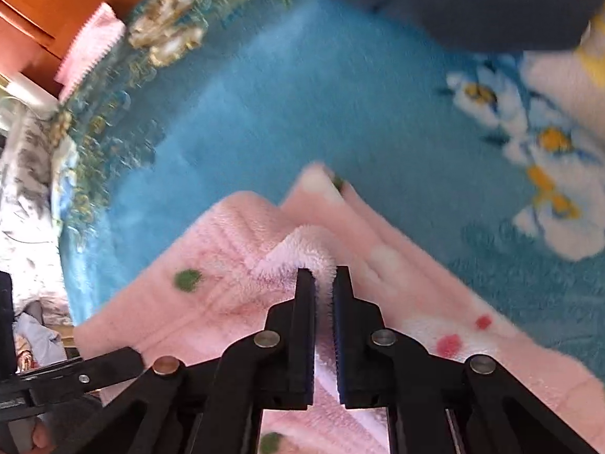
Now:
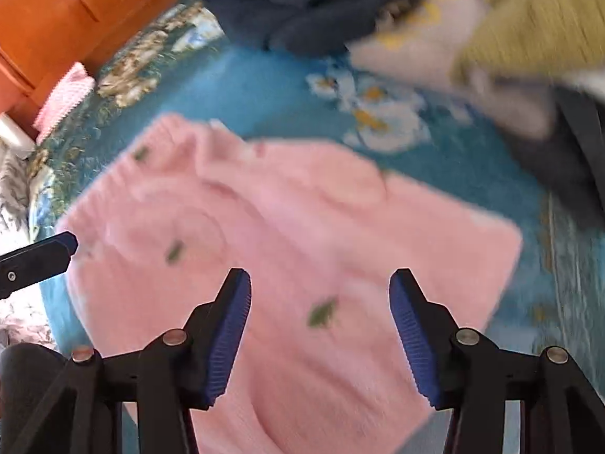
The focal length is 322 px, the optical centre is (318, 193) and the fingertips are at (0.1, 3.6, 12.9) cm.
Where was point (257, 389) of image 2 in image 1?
out of view
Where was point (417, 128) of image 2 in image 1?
out of view
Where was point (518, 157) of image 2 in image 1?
out of view
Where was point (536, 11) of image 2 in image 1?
out of view
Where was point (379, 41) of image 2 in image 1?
[579, 62]
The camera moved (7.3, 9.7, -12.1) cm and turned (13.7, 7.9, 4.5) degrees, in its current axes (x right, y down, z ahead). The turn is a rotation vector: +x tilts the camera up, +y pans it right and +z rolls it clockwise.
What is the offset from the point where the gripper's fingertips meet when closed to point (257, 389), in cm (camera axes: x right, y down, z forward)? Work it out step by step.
Match in image 1: out of view, so can't triangulate
Depth by eye ≈ 15.9 cm
Right of the camera ≈ -3.5 cm
Down from the camera ≈ 11.3 cm
Offset = (right, down, depth) - fingertips = (-3.5, 11.3, 15.9) - (0.1, 3.6, 12.9) = (-3.6, 7.7, 3.0) cm
Would closing now pinch that exact spot? no
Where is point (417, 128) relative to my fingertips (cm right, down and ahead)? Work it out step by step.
Match in image 1: out of view, so can't triangulate
Depth by eye ≈ 27.5 cm
Right of the camera ≈ 8.9 cm
Down from the camera ≈ -5.8 cm
Offset = (right, down, depth) - fingertips = (8.9, -5.8, 27.5) - (0.1, 3.6, 12.9) = (8.8, -9.4, 14.6) cm
Would closing now pinch that exact spot? no
